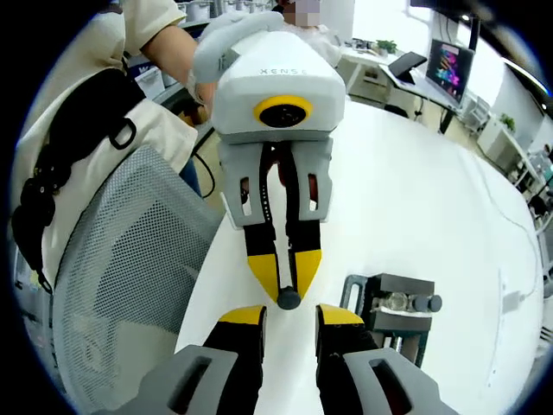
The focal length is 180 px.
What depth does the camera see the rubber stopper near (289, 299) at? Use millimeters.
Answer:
128 mm from the camera.
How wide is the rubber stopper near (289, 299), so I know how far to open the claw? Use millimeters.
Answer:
I'd estimate 17 mm.
